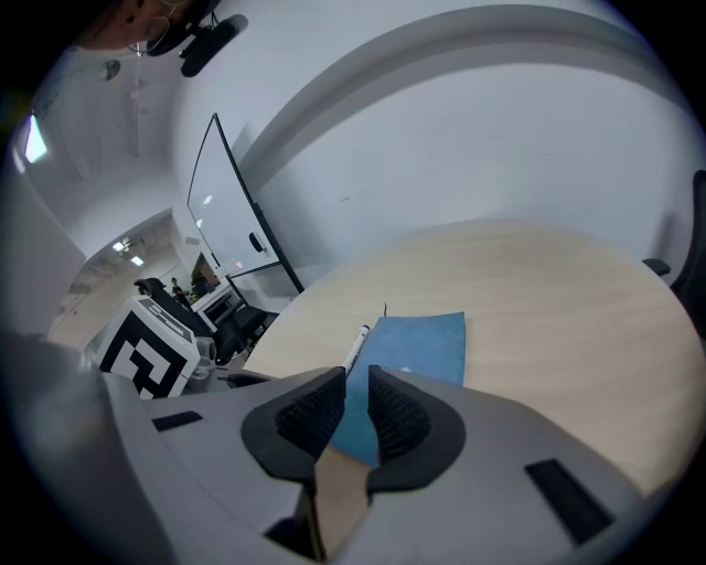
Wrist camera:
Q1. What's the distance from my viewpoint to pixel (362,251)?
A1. I'd say 98.2 cm.

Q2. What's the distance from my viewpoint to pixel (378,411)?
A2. I'd say 8.5 cm.

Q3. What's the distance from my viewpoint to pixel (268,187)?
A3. I'd say 103.7 cm.

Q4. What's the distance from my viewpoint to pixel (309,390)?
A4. I'd say 6.9 cm.

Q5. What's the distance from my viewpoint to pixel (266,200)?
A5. I'd say 112.1 cm.

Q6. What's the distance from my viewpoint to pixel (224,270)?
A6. I'd say 155.0 cm.

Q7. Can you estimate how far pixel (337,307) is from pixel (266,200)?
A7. My estimate is 117.3 cm.

